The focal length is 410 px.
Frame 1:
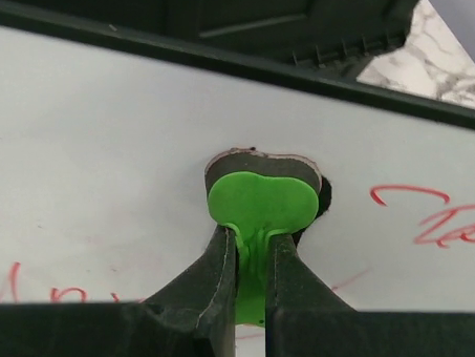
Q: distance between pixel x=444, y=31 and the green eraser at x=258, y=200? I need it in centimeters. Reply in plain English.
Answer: Just about 61.3 cm.
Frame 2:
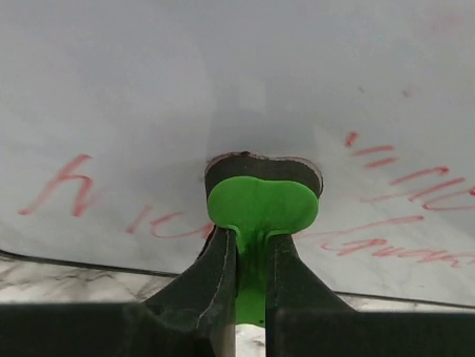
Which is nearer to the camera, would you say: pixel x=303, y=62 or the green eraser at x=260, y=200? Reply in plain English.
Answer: I'd say pixel x=303, y=62.
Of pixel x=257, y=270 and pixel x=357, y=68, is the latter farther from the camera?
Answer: No.
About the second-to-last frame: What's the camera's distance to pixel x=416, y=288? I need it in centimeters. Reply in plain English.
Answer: It's 17.7 cm away.
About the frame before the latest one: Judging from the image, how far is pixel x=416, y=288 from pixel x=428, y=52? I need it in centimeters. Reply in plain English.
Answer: approx 49.9 cm
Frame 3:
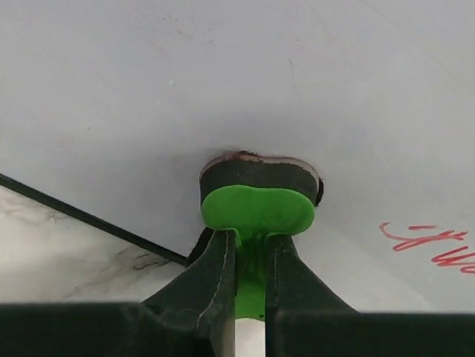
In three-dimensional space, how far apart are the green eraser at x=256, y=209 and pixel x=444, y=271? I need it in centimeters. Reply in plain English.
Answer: My estimate is 10.4 cm.
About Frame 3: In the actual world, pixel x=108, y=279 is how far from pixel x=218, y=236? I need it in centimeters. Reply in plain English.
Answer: About 6.9 cm, straight-line.
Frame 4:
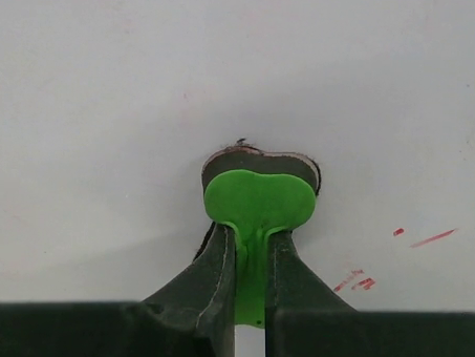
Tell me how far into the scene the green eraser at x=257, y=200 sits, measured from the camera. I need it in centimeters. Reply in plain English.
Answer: Maybe 12.1 cm.
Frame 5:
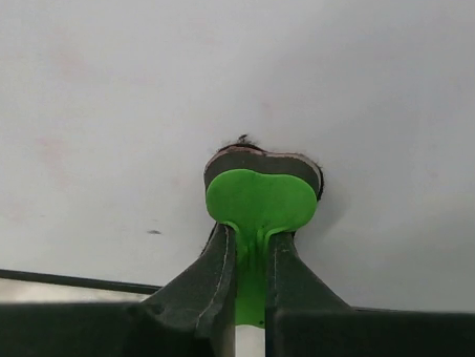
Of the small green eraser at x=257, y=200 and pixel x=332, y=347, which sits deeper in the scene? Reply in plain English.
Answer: I'd go with the small green eraser at x=257, y=200.
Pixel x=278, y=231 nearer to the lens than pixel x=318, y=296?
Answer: No.
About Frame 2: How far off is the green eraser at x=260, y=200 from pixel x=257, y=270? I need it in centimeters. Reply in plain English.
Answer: About 2.4 cm.
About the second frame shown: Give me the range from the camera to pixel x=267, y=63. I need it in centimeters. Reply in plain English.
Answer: Pixel x=267, y=63 sits about 9.9 cm away.
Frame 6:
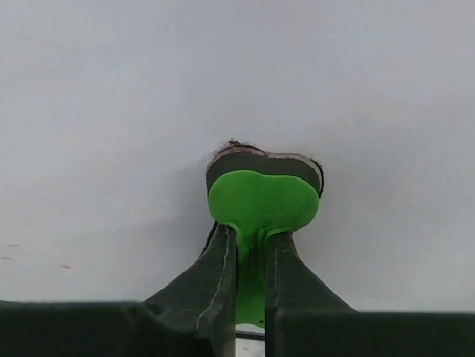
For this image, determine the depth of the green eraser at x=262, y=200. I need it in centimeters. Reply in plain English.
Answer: It's 12.7 cm away.
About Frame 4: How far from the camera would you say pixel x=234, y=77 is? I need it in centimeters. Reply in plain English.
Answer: 10.9 cm or so.
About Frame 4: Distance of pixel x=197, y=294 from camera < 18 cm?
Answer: Yes.
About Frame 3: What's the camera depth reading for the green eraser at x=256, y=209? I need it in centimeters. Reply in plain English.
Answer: Looks like 13.3 cm.
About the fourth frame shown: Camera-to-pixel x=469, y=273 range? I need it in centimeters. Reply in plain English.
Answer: About 15.2 cm from the camera.
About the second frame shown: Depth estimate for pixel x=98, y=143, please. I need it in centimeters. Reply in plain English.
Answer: Somewhere near 12.7 cm.
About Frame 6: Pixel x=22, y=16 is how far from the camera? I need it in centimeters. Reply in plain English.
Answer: 19.4 cm from the camera.
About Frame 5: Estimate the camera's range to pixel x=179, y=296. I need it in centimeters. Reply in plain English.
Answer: It's roughly 8.6 cm from the lens.
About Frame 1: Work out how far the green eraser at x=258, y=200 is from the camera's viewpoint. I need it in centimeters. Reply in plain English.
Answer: Looks like 12.8 cm.
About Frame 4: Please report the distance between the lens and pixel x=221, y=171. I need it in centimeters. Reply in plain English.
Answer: Close to 12.1 cm.
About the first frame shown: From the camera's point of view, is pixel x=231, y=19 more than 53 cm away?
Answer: No.
